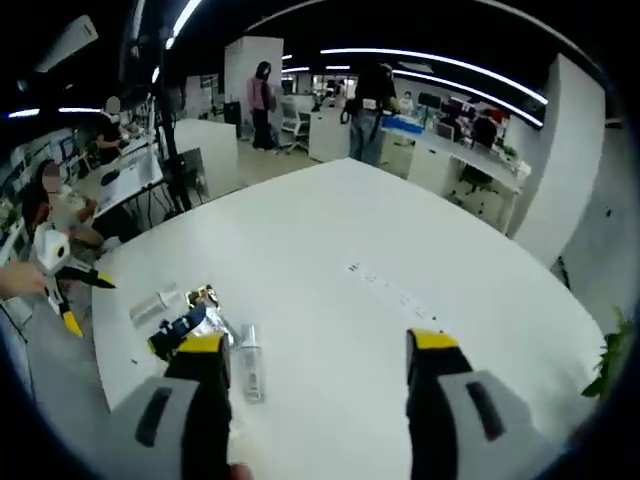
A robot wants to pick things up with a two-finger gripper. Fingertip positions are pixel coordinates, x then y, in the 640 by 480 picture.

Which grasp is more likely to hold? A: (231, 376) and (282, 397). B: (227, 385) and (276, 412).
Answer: A

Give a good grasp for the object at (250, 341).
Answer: [[238, 361], [267, 360]]

